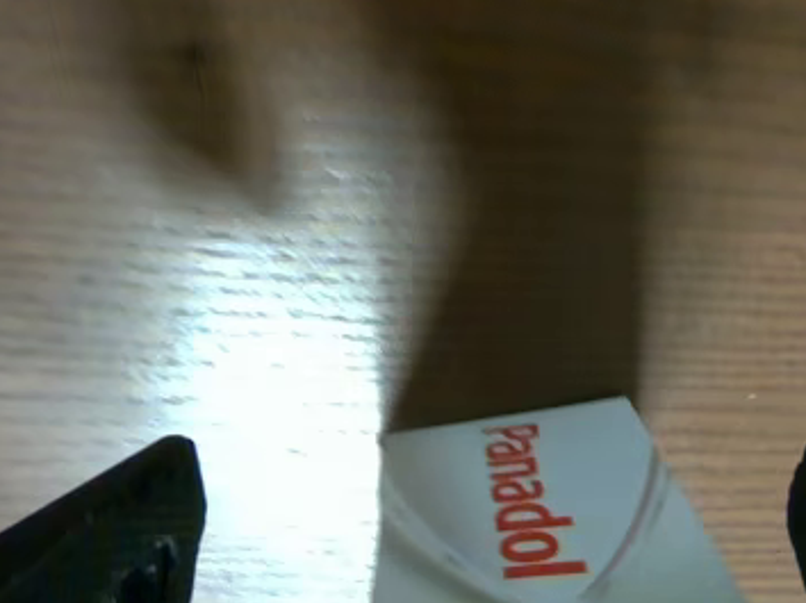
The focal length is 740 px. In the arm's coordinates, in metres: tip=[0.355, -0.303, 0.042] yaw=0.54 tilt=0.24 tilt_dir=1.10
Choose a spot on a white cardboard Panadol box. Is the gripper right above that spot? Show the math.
White cardboard Panadol box: pixel (543, 526)
Where the gripper would land: (432, 307)
Offset right in the image ~ 0.011 m
Offset up in the image ~ -0.020 m
Image right, in the arm's axes = (cos(yaw), sin(yaw)) = (cos(0.54), sin(0.54)) = (0.858, 0.514)
Image up, in the arm's axes = (-sin(yaw), cos(yaw)) = (-0.514, 0.858)
Move = offset right * image right + offset up * image up = 0.011 * (0.858, 0.514) + (-0.020) * (-0.514, 0.858) = (0.020, -0.012) m
New position = tip + move = (0.355, -0.303) + (0.020, -0.012) = (0.375, -0.315) m
Length of the move = sqrt(0.020**2 + (-0.012)**2) = 0.023 m
Lined up (within 0.02 m)? 0.023 >= 0.02, so no
